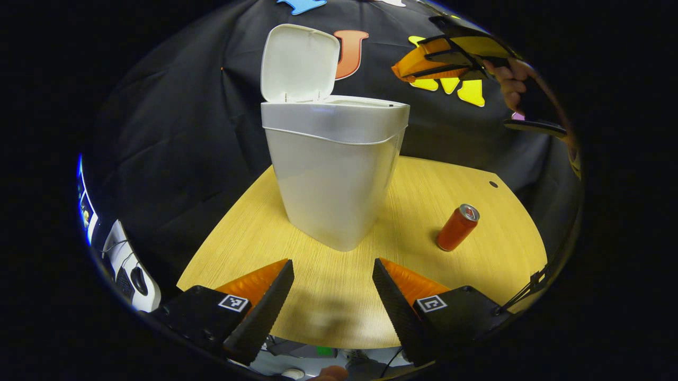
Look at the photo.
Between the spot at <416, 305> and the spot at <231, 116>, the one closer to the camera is the spot at <416, 305>.
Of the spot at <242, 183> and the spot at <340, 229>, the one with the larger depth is the spot at <242, 183>.
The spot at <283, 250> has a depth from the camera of 30 cm.
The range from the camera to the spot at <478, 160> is 56 cm.
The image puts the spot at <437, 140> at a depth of 54 cm.
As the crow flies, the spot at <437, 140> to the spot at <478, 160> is 27 cm.
